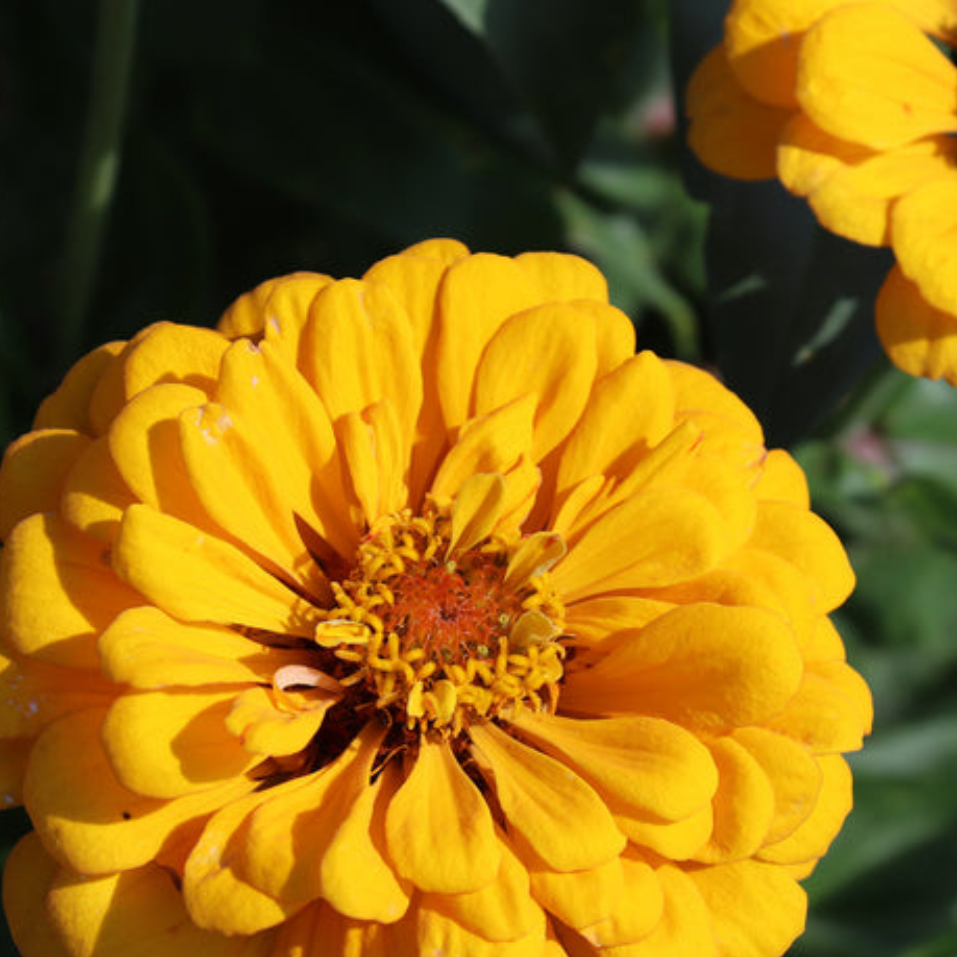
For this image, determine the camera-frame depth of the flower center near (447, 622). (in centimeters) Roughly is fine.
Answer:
Around 20 cm.
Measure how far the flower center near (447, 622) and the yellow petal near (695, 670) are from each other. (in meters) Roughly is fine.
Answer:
Best guess: 0.03 m.
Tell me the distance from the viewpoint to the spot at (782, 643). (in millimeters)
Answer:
I'd estimate 179 mm.
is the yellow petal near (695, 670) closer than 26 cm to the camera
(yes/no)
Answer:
Yes.
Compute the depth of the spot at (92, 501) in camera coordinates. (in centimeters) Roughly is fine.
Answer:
Roughly 18 cm from the viewpoint.
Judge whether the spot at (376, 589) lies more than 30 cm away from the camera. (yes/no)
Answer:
No.
